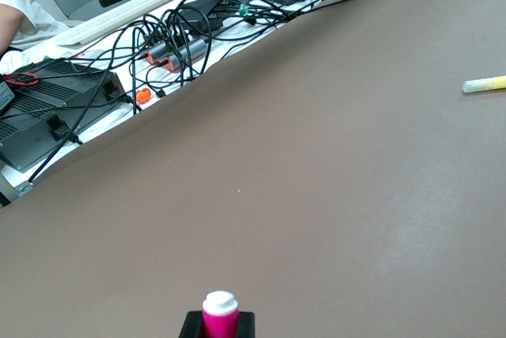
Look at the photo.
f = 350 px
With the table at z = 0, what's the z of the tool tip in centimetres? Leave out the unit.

14.4

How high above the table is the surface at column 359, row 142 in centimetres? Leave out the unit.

0.0

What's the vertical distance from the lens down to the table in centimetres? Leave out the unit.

29.8

